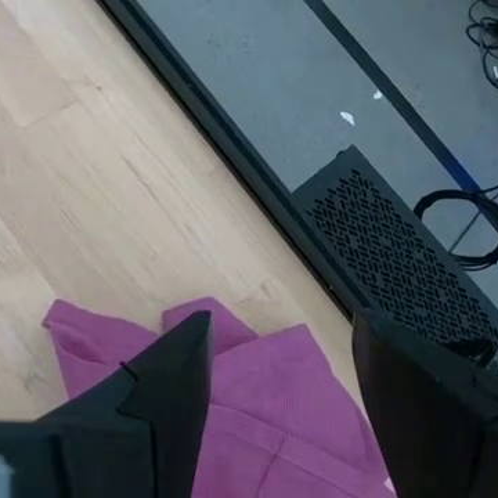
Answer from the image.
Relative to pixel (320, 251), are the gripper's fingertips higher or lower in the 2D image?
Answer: lower
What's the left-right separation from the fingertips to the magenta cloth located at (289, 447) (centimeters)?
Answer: 1.9 right
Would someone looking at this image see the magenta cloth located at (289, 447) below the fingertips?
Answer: yes
